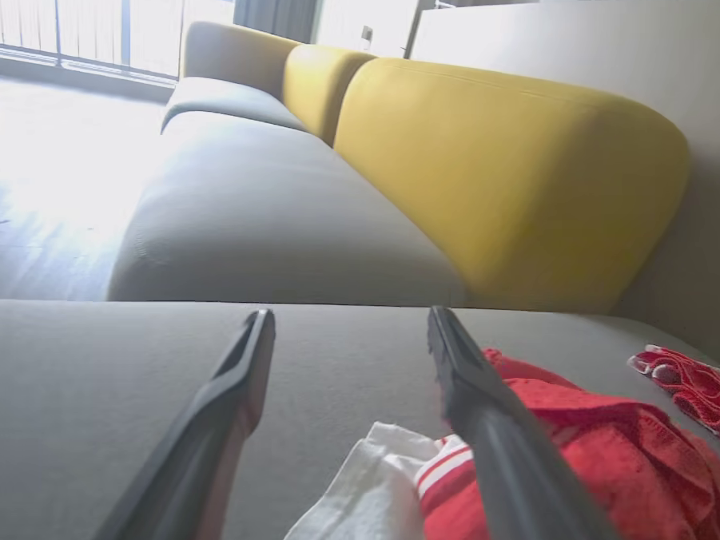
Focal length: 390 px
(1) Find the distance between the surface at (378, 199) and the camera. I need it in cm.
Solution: 92.5 cm
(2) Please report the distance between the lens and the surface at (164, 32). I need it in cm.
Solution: 278.1 cm
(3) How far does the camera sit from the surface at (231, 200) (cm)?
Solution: 68.7 cm
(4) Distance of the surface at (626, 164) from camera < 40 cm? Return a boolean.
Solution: false
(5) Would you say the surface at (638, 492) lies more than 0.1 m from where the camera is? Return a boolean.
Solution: true
